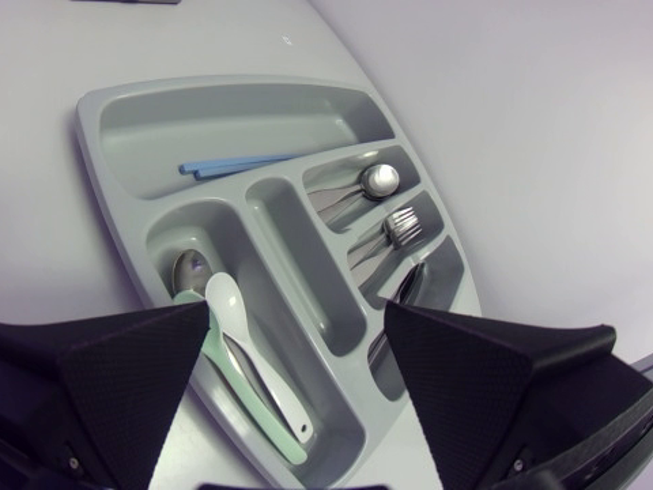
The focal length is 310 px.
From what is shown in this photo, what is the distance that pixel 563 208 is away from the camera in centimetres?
50.1

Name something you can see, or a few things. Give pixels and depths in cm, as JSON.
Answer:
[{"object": "pale green spoon", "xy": [238, 385], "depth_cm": 16.2}]

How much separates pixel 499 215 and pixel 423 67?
355 millimetres

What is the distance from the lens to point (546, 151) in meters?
0.487

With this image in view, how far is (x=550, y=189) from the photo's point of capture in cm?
50.8

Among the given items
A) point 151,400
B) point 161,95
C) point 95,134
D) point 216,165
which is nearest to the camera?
point 151,400

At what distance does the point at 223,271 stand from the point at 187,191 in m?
0.057

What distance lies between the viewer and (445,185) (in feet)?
2.080

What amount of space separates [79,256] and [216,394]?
0.338ft

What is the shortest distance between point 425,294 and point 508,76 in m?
0.476

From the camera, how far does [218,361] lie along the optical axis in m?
0.160

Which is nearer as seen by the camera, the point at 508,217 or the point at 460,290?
the point at 460,290

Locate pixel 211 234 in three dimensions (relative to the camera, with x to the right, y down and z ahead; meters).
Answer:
(-0.069, -0.006, 0.178)

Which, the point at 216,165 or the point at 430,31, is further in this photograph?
the point at 430,31

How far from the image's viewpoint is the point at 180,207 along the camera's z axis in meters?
0.147

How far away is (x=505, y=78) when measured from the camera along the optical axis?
47.9 cm

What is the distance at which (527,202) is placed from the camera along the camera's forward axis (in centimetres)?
54.5

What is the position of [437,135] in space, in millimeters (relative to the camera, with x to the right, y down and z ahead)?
(242, -231, 605)
